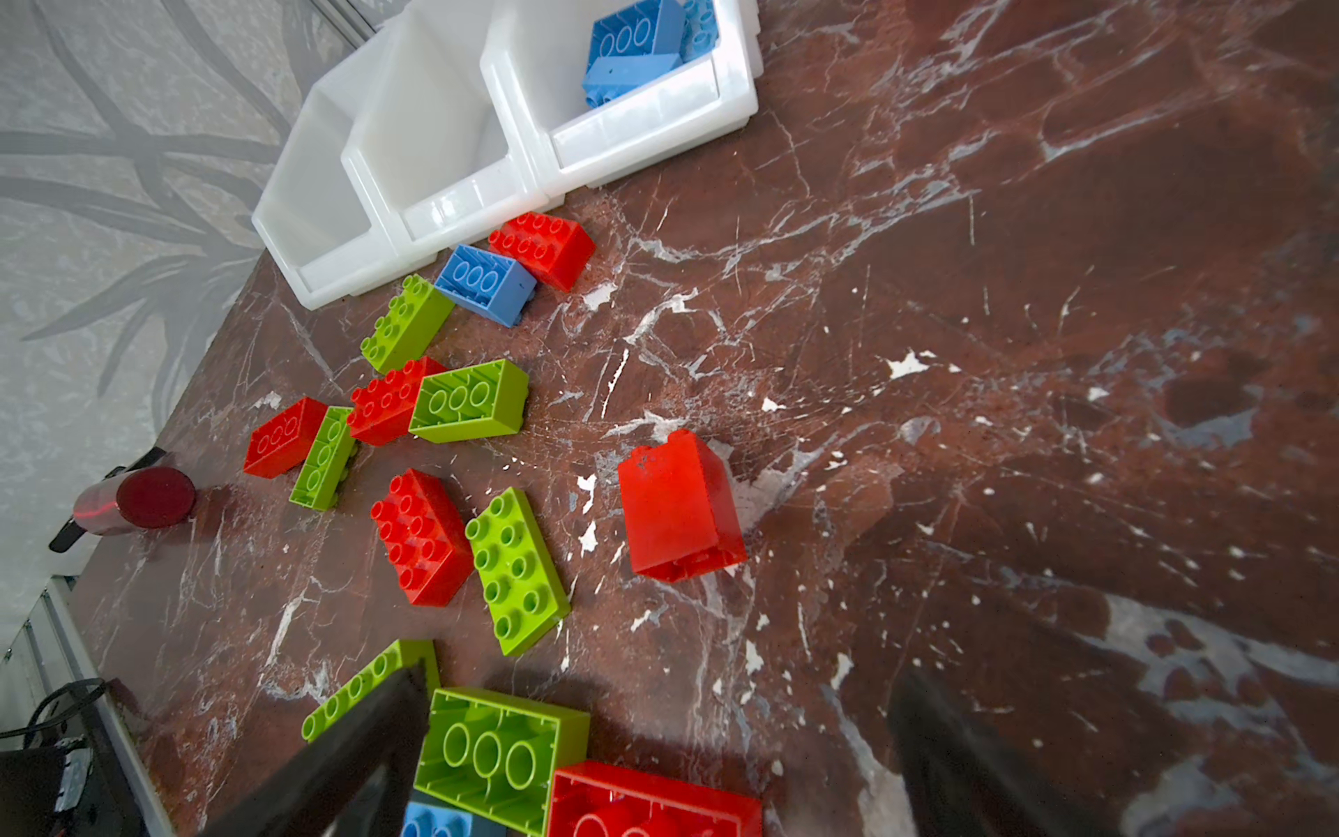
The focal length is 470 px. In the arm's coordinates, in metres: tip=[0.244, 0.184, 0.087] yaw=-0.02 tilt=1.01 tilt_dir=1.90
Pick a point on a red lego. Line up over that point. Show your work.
Red lego: pixel (685, 542)
Where the gripper would land: (762, 681)
Offset right in the picture: about -0.011 m
Offset up in the picture: about 0.038 m
Picture right, in the arm's axes = (cos(yaw), sin(yaw)) = (cos(-0.02), sin(-0.02)) = (1.000, -0.020)
Picture up, in the arm's axes = (-sin(yaw), cos(yaw)) = (0.020, 1.000)
Move = offset right * picture right + offset up * picture up = -0.011 * (1.000, -0.020) + 0.038 * (0.020, 1.000) = (-0.010, 0.038) m
Target = tip + move = (0.244, 0.184) + (-0.010, 0.038) = (0.234, 0.222) m
Distance to move = sqrt((-0.010)^2 + 0.038^2) = 0.039 m
Already lined up (within 0.02 m)? 0.039 >= 0.02, so no
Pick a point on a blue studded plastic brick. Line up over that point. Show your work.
Blue studded plastic brick: pixel (485, 280)
Where the gripper would land: (762, 681)
Offset right in the picture: about -0.136 m
Offset up in the picture: about 0.196 m
Picture right, in the arm's axes = (cos(yaw), sin(yaw)) = (cos(-0.02), sin(-0.02)) = (1.000, -0.020)
Picture up, in the arm's axes = (-sin(yaw), cos(yaw)) = (0.020, 1.000)
Move = offset right * picture right + offset up * picture up = -0.136 * (1.000, -0.020) + 0.196 * (0.020, 1.000) = (-0.132, 0.199) m
Target = tip + move = (0.244, 0.184) + (-0.132, 0.199) = (0.112, 0.383) m
Distance to move = sqrt((-0.132)^2 + 0.199^2) = 0.239 m
Already lined up (within 0.02 m)? 0.239 >= 0.02, so no
